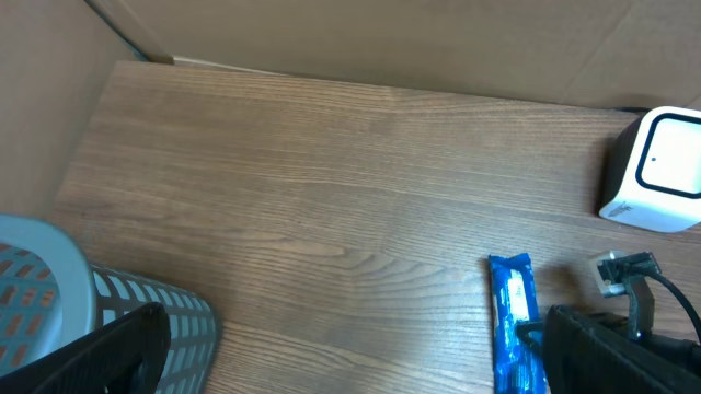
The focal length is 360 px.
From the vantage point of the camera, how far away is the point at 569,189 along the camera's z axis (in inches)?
18.32

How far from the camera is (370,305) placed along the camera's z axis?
1.483 ft

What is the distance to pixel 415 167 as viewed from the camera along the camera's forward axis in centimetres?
50.2

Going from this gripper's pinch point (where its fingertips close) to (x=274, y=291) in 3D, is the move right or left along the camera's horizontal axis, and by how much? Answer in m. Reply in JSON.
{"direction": "left", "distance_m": 0.102}

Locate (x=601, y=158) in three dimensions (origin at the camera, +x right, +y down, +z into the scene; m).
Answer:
(0.335, -0.055, 0.473)

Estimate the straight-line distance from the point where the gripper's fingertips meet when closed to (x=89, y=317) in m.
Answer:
0.183

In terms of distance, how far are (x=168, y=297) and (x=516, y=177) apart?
44.1 centimetres

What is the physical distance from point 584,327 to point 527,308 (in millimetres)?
368

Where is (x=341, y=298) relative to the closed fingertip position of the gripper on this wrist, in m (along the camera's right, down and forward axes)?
(-0.013, 0.095, 0.364)

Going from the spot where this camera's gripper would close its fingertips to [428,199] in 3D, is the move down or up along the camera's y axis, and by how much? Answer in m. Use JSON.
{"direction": "up", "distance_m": 0.032}

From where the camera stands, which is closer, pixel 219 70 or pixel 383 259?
pixel 383 259

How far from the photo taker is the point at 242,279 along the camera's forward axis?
483mm

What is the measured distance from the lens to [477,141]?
50.2 cm

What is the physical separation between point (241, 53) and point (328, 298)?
0.421 metres

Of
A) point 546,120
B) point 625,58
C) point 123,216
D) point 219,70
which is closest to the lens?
point 625,58

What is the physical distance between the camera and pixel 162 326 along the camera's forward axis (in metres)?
0.088

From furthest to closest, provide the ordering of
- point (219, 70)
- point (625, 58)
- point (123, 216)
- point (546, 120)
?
point (219, 70)
point (123, 216)
point (546, 120)
point (625, 58)

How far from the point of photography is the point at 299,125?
0.546 metres

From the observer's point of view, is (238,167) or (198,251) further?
(238,167)

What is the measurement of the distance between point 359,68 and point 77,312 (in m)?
0.469

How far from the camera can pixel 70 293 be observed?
203 millimetres

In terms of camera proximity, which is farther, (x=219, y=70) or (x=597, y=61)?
(x=219, y=70)

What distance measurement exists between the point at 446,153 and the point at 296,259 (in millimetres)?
255

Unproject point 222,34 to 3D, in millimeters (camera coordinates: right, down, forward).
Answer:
(-204, -260, 558)

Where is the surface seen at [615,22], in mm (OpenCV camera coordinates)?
(277, -186, 371)

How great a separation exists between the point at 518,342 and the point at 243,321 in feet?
1.103

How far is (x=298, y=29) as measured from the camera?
1.648 ft
